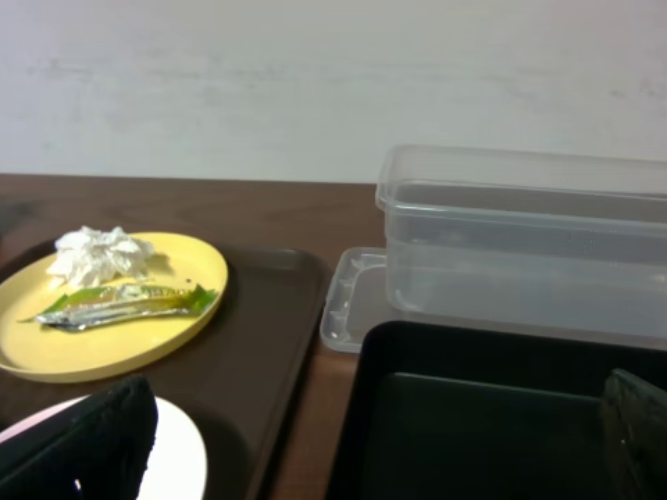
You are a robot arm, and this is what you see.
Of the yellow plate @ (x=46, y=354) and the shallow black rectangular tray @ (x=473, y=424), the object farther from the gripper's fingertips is the yellow plate.
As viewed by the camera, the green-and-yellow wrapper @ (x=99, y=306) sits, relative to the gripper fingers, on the left.
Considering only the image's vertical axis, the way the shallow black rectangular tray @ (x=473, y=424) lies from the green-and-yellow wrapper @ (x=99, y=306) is down.
